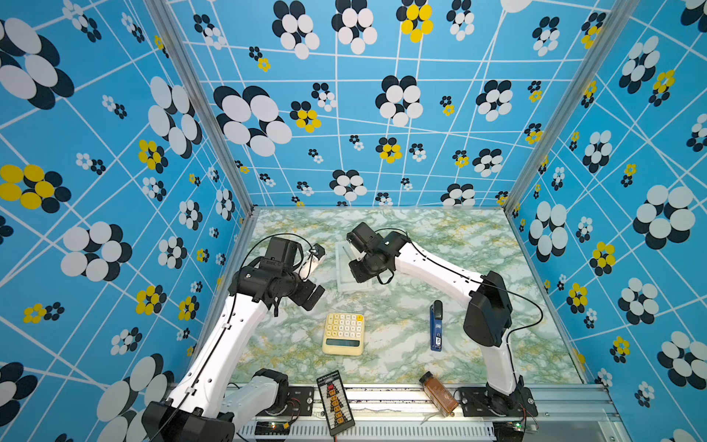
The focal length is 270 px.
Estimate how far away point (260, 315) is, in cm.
48.5
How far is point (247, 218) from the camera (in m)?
1.251
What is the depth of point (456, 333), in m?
0.874
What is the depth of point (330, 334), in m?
0.852
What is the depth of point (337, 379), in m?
0.777
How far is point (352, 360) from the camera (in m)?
0.824
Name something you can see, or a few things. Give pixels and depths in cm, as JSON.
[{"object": "black card with orange buttons", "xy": [331, 390], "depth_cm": 74.9}, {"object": "amber spice jar", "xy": [445, 403], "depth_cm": 71.1}]
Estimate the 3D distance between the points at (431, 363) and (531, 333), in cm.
34.4
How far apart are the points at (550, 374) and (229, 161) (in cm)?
129.4
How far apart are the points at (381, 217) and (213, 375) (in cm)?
89.7
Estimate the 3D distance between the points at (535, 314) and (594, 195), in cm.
41.4
